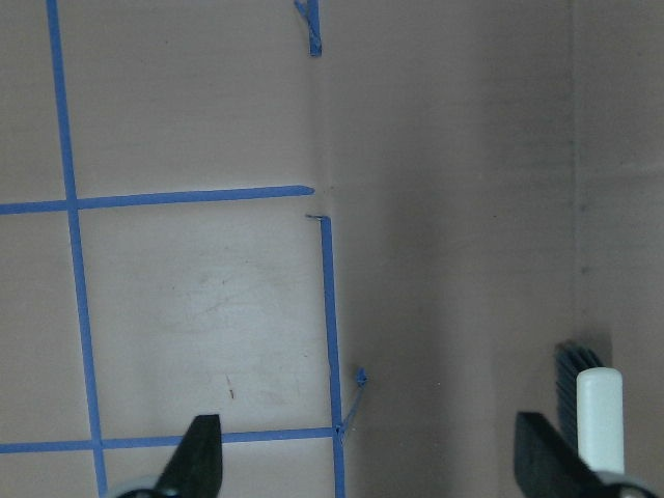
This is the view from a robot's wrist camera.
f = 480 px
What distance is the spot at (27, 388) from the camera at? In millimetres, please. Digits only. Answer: 478
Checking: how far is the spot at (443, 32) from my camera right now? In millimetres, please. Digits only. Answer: 445
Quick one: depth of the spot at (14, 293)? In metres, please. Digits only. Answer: 0.469
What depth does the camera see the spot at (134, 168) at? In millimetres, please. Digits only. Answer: 458
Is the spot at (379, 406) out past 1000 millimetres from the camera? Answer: No.
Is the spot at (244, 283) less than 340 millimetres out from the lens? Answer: No.
